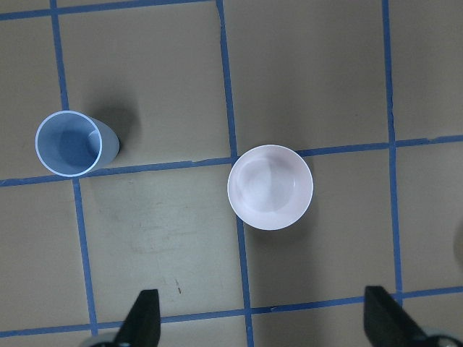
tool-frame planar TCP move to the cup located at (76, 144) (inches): 9.4 left and 2.5 up
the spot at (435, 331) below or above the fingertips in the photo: below
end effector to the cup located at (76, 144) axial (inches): 12.9
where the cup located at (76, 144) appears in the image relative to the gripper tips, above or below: above
